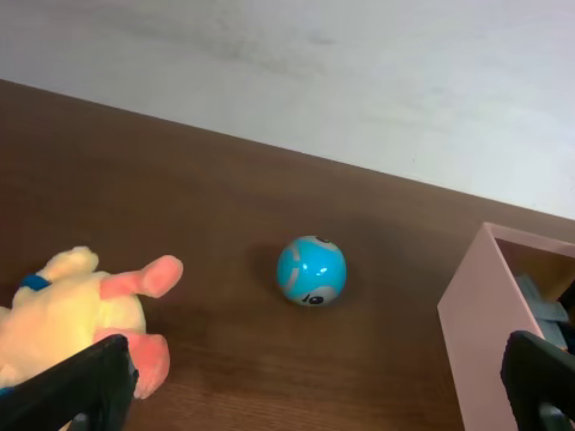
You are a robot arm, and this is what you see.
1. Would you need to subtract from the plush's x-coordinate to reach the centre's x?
no
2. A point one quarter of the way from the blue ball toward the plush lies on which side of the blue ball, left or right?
left
